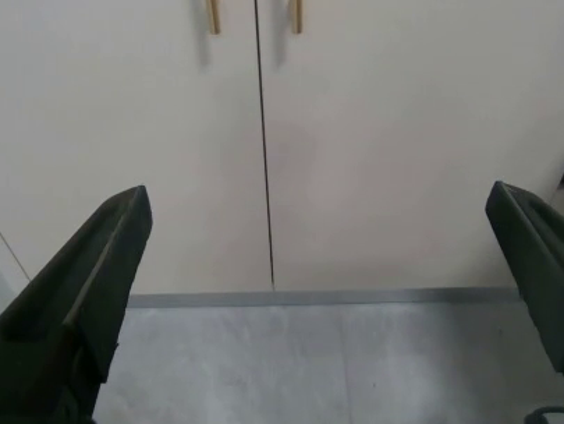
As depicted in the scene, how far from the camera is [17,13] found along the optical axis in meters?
0.463

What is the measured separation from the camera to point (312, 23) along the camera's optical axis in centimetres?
47.3

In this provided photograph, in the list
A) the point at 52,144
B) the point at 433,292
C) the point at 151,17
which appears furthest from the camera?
the point at 433,292

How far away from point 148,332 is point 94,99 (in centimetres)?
52.3

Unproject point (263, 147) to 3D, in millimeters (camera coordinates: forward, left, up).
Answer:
(584, 24, 84)

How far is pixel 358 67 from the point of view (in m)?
0.508

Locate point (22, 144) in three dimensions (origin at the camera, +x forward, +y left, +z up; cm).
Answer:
(57.5, 33.2, 8.7)

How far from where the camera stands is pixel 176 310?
3.049 feet

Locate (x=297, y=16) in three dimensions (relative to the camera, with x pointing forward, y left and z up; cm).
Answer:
(44.4, -1.5, 19.3)

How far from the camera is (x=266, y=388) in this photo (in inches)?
31.80

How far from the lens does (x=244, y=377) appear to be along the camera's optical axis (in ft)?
2.705

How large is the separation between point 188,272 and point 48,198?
244mm

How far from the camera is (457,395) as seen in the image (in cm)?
77.6

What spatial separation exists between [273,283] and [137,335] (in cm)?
31.7

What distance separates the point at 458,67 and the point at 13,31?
487 mm

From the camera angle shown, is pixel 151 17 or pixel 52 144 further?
pixel 52 144

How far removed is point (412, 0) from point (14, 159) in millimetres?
525

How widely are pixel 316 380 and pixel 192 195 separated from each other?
0.419m

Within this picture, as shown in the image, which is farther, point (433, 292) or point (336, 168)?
point (433, 292)

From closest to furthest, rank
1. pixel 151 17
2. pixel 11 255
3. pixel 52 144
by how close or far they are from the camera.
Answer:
pixel 151 17, pixel 52 144, pixel 11 255

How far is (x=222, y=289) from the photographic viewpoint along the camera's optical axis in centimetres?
79.3

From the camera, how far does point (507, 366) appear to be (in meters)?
0.812

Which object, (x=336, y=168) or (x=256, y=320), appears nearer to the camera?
(x=336, y=168)
